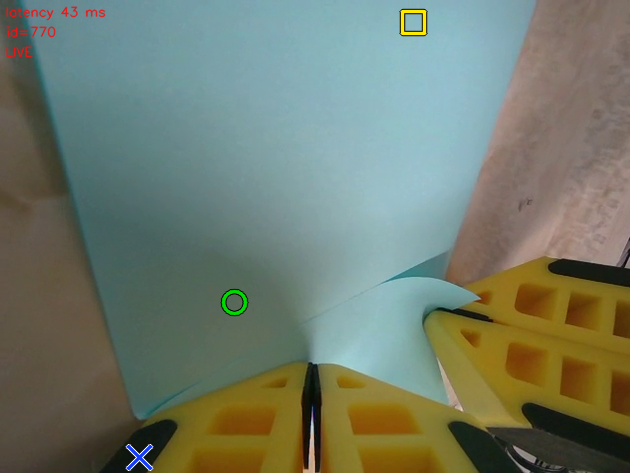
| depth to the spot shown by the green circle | 7.0 centimetres |
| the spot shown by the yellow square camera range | 7.3 centimetres |
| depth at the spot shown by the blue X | 5.4 centimetres |
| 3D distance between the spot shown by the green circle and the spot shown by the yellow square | 6.2 centimetres |
